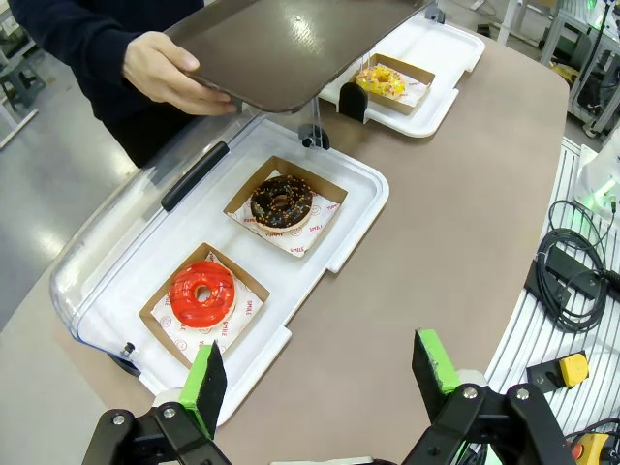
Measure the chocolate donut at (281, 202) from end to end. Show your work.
Actual span ≈ 9.0 cm
Endpoints: (251, 203), (311, 203)
Span in pixels = 311 − 251 = 60 px
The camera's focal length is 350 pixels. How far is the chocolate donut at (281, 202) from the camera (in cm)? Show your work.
Distance from the camera = focal length × actual span ÷ span in pixels = 350 × 9.0 ÷ 60 = 52.5 cm
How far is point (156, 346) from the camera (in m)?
0.445
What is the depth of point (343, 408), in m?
0.410
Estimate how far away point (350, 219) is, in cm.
51.9
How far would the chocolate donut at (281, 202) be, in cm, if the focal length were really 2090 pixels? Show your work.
Distance from the camera = focal length × actual span ÷ span in pixels = 2090 × 9.0 ÷ 60 = 313.5 cm
